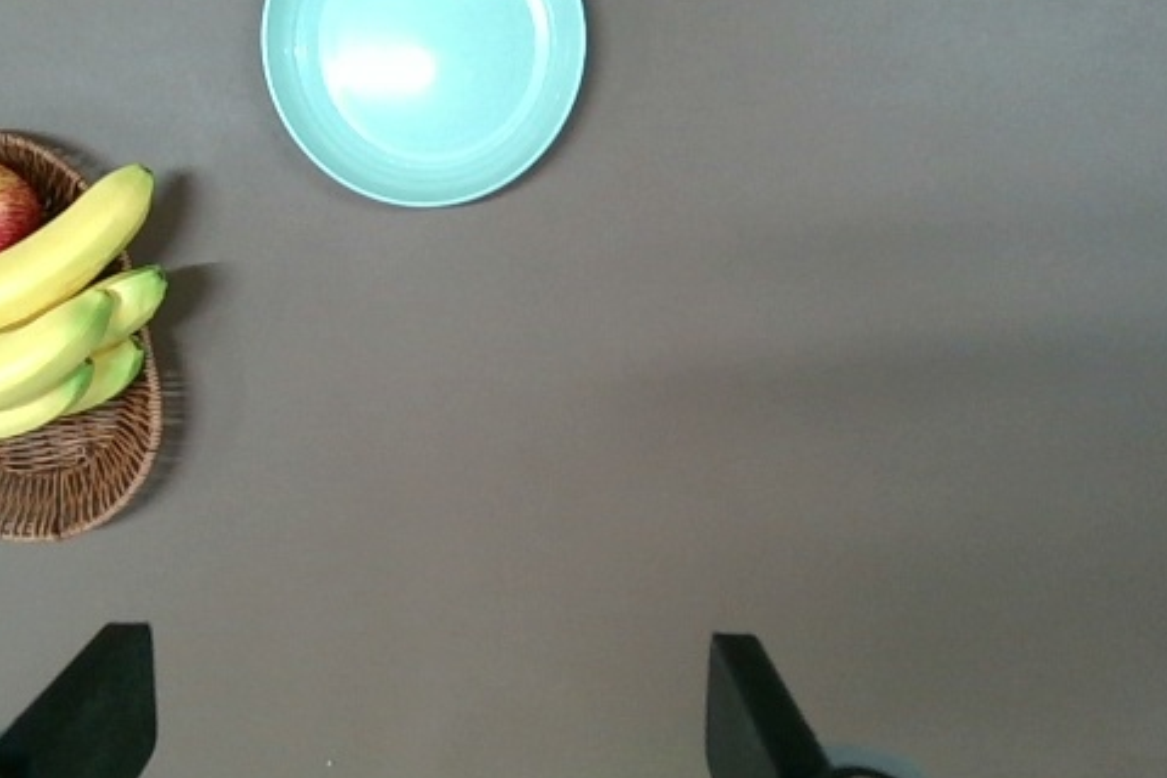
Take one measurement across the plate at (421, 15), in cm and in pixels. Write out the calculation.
Physical size ≈ 19.7 cm
Opposite edges: (263, 37), (584, 37)
Apparent size = 584 - 263 = 321 px
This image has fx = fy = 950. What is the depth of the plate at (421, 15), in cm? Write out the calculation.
Distance = focal length · physical size / apparent size = 950 · 19.7 / 321 = 58.3 cm
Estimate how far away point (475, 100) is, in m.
0.59
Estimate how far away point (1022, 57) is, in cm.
58.0
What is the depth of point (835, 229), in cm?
60.5
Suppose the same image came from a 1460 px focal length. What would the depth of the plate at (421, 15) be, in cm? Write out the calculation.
Distance = focal length · physical size / apparent size = 1460 · 19.7 / 321 = 89.6 cm
